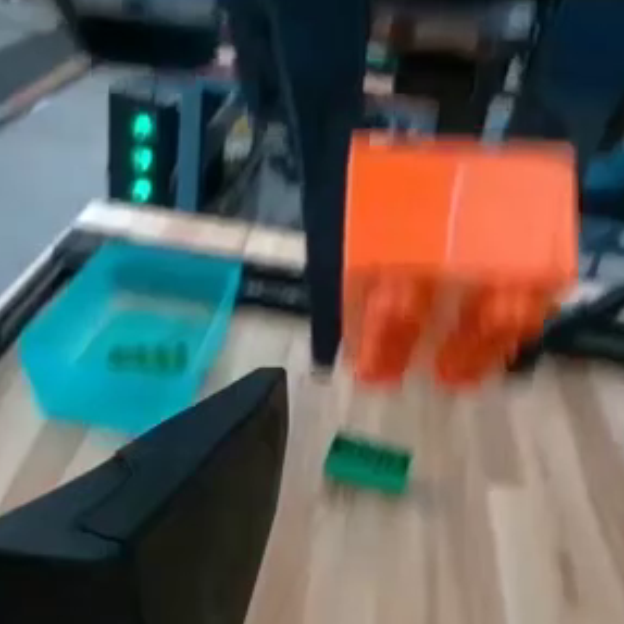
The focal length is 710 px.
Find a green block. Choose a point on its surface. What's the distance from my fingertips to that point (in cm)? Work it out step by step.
Where the fingertips would meet: at (474, 405), depth ≈ 11.0 cm
Green block: at (368, 464), depth ≈ 53.2 cm
Forward = object depth - fingertip depth = 53.2 - 11.0 = 42.2 cm
Right of the fingertips ≈ -4.1 cm
Down from the fingertips ≈ 11.8 cm
Total distance = √(forward² + right² + down²) = √(42.2² + (-4.1)² + 11.8²) = 44.0 cm
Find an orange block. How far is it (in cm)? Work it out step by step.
Pixel: (459, 275)
Edge pixels: (344, 256), (574, 266)
Apparent span = √((574 - 344)² + (266 - 256)²) = 230 px
Actual span ≈ 3.2 cm
Depth = focal length · actual span / apparent span = 710 · 3.2 / 230 = 9.9 cm
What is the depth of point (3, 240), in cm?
236.7
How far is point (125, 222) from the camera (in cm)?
79.5
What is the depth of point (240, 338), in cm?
67.9
